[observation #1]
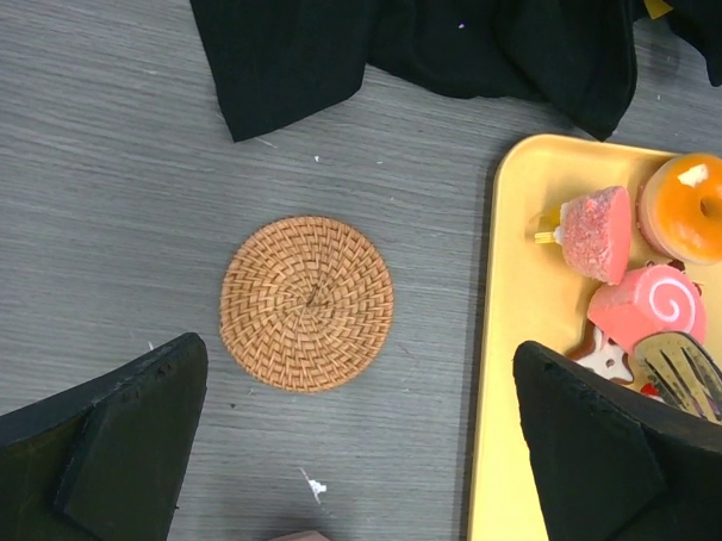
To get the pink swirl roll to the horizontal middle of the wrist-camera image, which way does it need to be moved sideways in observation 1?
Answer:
left
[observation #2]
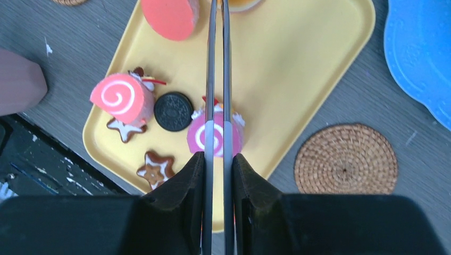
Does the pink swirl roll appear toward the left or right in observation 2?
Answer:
left
